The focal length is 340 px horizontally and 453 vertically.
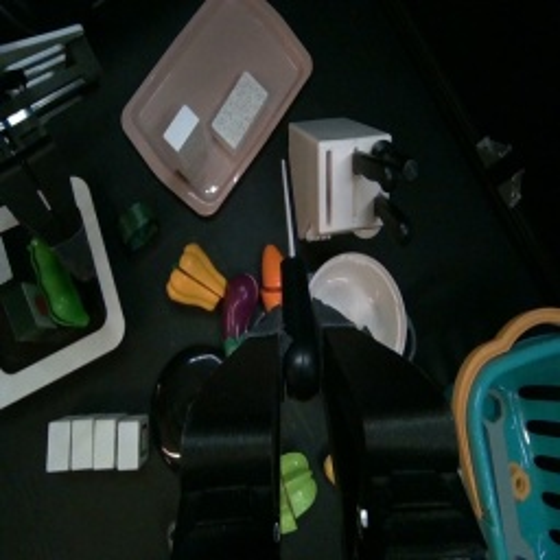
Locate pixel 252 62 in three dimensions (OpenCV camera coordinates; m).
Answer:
(-0.039, -0.215, 0.453)

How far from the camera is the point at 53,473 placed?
379 millimetres

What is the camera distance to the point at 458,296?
0.458m

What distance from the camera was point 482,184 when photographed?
0.482 m

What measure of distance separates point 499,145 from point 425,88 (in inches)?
4.58

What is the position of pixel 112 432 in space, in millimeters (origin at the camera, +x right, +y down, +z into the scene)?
(-176, 120, 355)

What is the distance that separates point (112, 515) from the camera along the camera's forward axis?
38.0cm

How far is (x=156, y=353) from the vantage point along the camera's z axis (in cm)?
40.5

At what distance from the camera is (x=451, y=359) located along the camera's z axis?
44.5cm

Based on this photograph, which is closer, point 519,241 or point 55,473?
point 55,473

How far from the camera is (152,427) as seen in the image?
1.281ft

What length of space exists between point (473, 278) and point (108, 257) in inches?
18.59

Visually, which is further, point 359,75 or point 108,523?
point 359,75

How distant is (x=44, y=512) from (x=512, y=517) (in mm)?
544

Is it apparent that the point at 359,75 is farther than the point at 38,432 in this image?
Yes

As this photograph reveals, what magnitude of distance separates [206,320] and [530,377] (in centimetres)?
40.0

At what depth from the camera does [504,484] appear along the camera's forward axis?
16.52 inches

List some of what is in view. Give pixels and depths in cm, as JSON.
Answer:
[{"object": "pink tray", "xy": [219, 99], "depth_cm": 44.2}, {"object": "white knife block", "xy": [340, 176], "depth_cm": 32.5}, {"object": "white bowl", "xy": [362, 296], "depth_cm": 43.4}]
